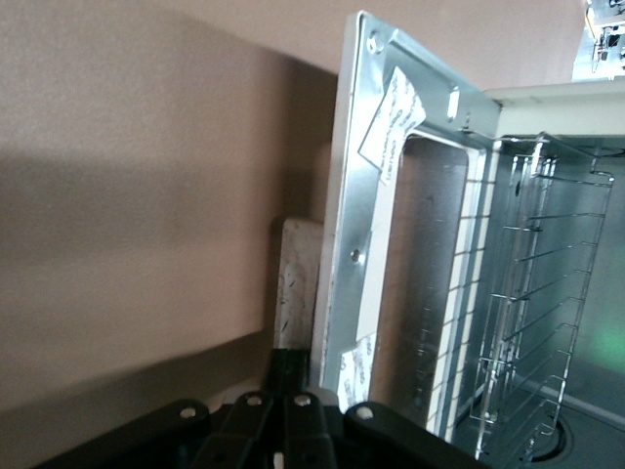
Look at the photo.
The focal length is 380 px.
**For this image, is the surface at (161, 360) less than 20 centimetres away from the camera? Yes or no?**
Yes

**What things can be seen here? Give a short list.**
Open appliance door, wire rack, paper labels, black gripper, brown surface

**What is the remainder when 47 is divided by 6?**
5

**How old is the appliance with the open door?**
Can't tell from the photo

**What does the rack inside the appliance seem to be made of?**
Metal wire

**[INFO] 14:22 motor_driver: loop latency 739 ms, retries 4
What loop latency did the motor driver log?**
The logged loop latency was 739 ms.

